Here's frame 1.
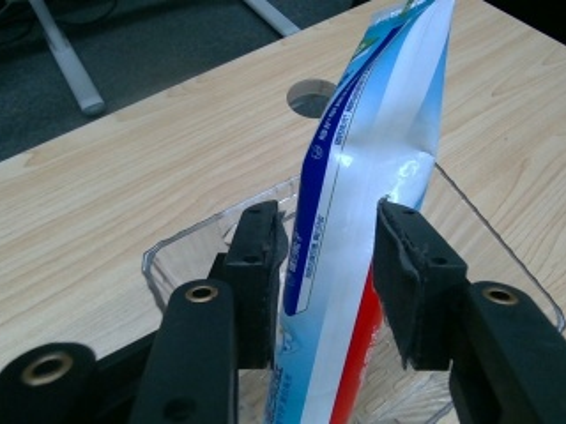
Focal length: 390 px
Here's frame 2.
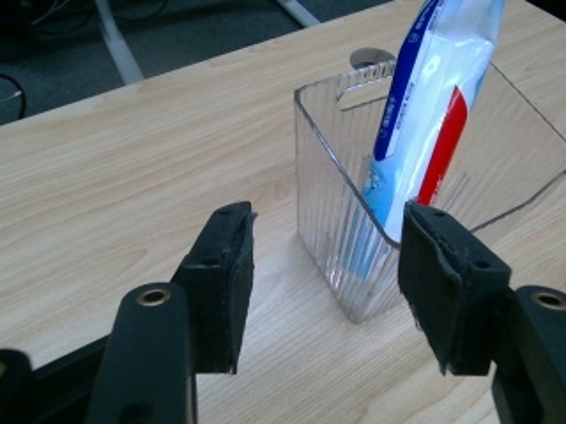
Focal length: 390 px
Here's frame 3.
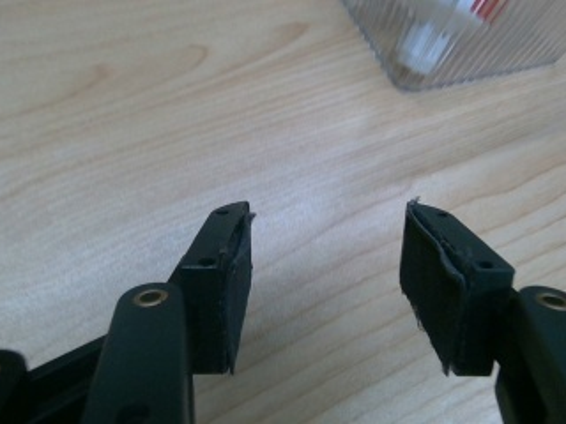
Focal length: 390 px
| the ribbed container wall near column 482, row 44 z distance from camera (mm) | 157 |
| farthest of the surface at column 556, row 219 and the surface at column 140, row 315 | surface at column 556, row 219 |
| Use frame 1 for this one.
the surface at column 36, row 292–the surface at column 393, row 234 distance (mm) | 234 |
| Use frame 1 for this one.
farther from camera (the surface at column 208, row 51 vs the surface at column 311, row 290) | surface at column 208, row 51 |
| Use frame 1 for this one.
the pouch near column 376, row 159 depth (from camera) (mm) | 122 |
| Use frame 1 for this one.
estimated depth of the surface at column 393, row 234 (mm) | 89 |
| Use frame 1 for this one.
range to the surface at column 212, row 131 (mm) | 307 |
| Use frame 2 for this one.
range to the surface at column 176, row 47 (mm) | 1435 |
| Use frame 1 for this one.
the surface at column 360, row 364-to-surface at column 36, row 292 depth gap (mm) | 88 |
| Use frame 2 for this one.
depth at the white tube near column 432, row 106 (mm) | 186 |
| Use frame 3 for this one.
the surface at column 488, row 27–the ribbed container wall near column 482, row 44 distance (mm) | 10 |
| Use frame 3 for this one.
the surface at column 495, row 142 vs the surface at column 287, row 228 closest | surface at column 287, row 228 |
